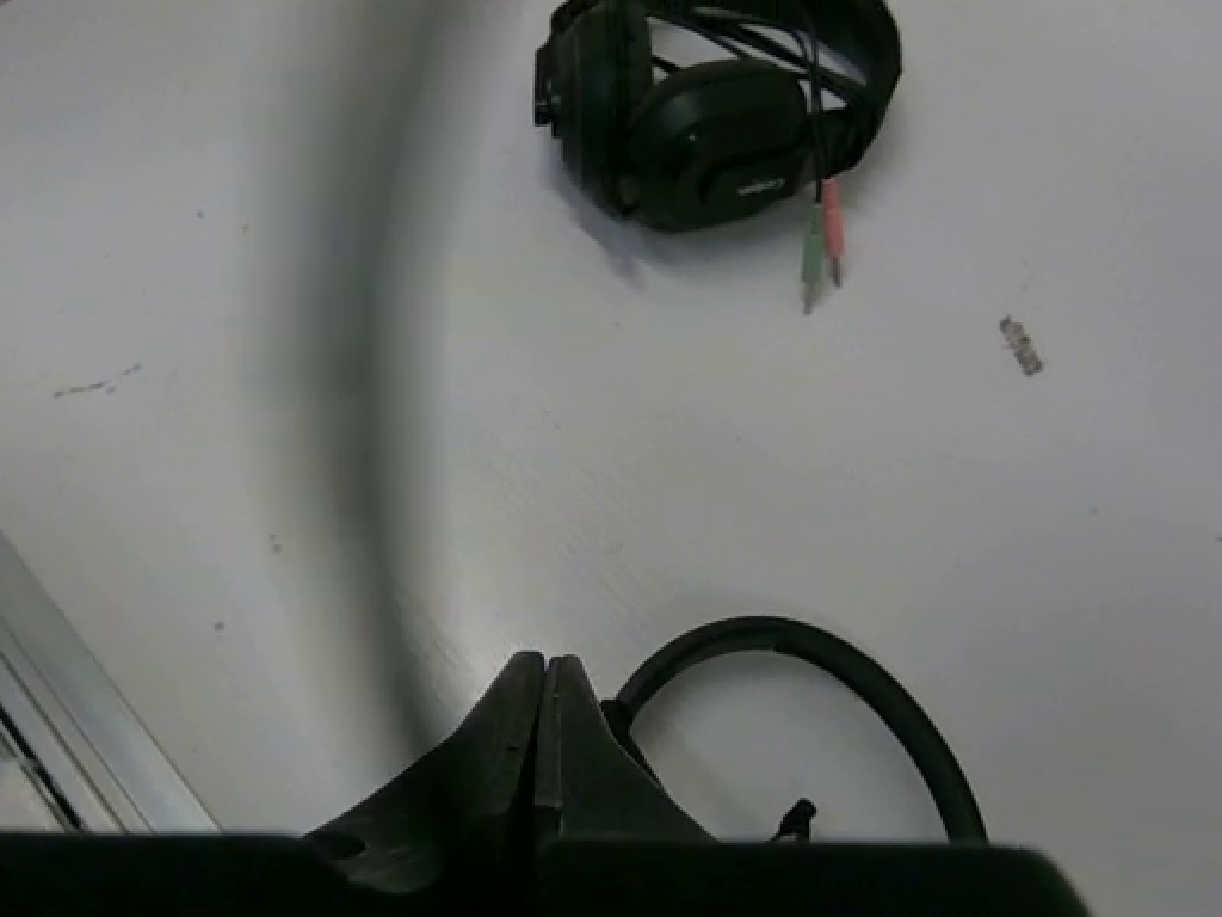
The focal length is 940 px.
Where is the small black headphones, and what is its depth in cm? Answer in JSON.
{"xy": [695, 146], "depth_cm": 39.0}
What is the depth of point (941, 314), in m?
0.425
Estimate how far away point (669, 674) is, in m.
0.336
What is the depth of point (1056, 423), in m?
0.400
